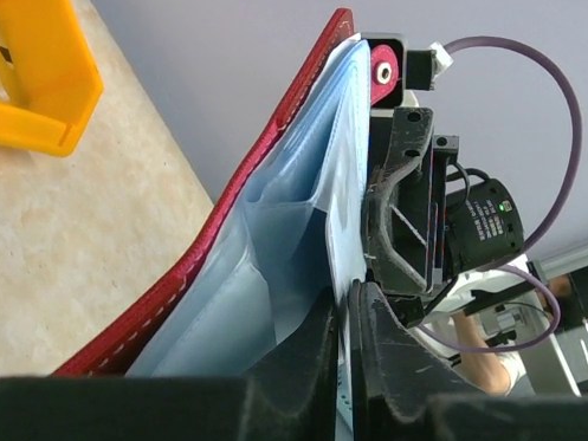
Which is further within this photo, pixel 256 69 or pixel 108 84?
pixel 256 69

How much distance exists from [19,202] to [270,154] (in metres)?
0.357

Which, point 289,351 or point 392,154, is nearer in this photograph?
point 289,351

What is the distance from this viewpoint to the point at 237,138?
774 millimetres

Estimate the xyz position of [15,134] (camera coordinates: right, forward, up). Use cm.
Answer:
(-19.7, 38.8, 6.2)

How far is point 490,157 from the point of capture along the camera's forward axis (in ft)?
2.438

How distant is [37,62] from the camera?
1.449 ft

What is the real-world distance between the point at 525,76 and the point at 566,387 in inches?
23.84

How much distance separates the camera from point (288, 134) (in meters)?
0.128

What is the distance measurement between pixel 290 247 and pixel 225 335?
0.025 m

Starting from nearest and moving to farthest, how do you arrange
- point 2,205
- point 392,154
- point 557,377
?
1. point 392,154
2. point 2,205
3. point 557,377

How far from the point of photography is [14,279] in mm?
385

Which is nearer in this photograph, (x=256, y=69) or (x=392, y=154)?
(x=392, y=154)

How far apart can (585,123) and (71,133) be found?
0.665 metres

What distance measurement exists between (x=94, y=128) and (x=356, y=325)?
0.504m

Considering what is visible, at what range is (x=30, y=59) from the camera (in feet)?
1.453

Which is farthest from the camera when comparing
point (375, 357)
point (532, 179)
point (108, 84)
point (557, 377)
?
point (557, 377)

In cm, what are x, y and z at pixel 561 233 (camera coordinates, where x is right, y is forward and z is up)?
(43.7, 78.9, -2.1)

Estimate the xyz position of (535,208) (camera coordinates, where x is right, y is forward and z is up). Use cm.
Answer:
(38.3, 77.2, 1.9)

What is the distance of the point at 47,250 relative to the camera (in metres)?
0.424

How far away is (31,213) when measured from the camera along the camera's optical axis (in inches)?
16.70

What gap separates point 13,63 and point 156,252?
21.9cm

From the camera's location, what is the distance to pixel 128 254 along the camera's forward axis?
0.519 metres
